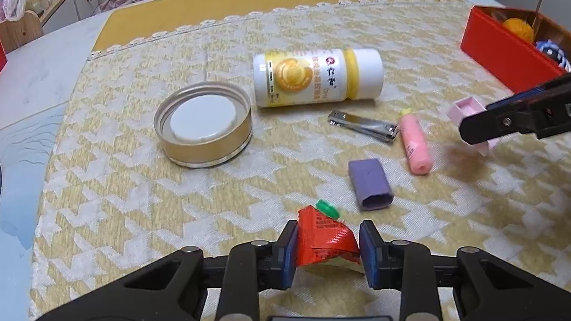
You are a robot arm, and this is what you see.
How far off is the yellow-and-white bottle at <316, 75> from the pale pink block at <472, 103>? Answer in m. approximately 0.122 m
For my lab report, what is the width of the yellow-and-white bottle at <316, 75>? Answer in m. approximately 0.043 m
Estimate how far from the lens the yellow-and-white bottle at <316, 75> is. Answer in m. approximately 0.248 m
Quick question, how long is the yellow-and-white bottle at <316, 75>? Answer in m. approximately 0.106 m
